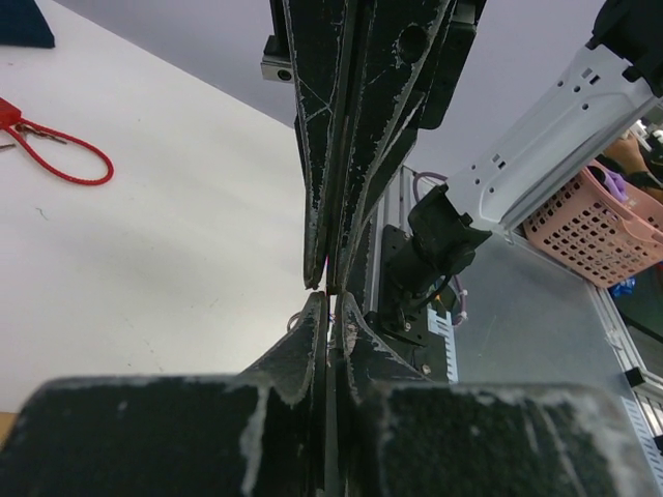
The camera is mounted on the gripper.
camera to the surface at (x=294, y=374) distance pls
Maybe 8 centimeters.

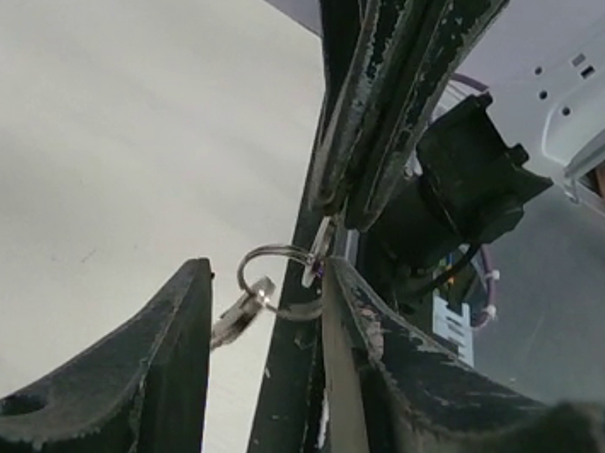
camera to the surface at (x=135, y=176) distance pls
Maybe 45 centimeters.

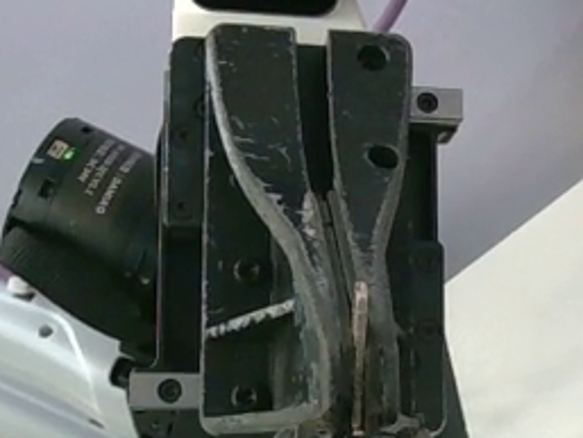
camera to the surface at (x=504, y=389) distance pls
Maybe 58 centimeters.

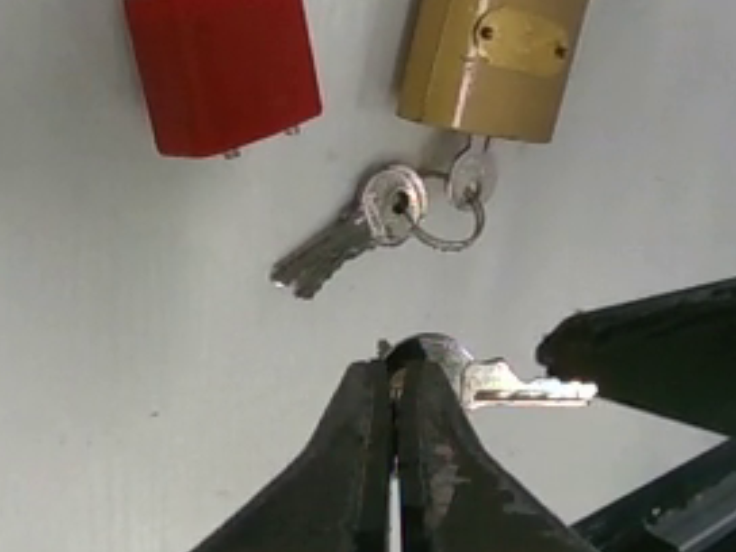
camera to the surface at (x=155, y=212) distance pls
Maybe 22 centimeters.

